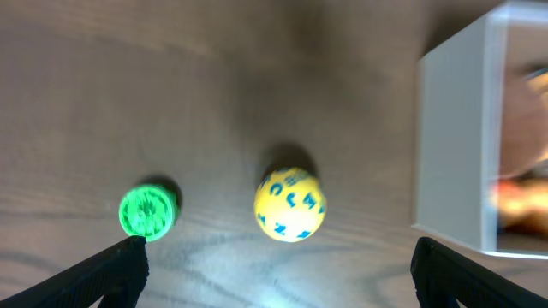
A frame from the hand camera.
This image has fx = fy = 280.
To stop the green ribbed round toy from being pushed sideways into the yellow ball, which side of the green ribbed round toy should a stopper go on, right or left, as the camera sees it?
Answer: Right.
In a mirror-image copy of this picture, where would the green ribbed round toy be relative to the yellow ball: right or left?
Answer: Right.
